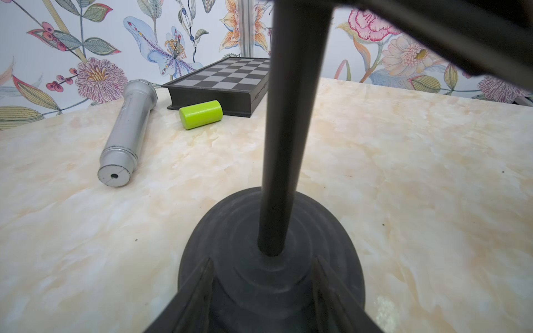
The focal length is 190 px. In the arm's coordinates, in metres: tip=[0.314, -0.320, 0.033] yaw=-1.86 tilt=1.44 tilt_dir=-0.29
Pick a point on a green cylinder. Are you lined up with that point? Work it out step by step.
Green cylinder: pixel (198, 115)
Going straight down, the gripper lands at: (264, 267)
Error right in the picture ≈ -0.093 m
Error up in the picture ≈ 0.206 m
Picture right, in the arm's axes = (cos(yaw), sin(yaw)) = (cos(-1.86), sin(-1.86)) = (-0.285, -0.958)
Picture up, in the arm's axes = (-sin(yaw), cos(yaw)) = (0.958, -0.285)
Move = error right × picture right + error up × picture up = -0.093 × (-0.285, -0.958) + 0.206 × (0.958, -0.285) = (0.224, 0.030) m
New position = tip + move = (0.314, -0.320) + (0.224, 0.030) = (0.538, -0.290) m
Distance to move = √(0.224² + 0.030²) = 0.226 m
Lined up (within 0.02 m)? 0.226 ≥ 0.02, so no
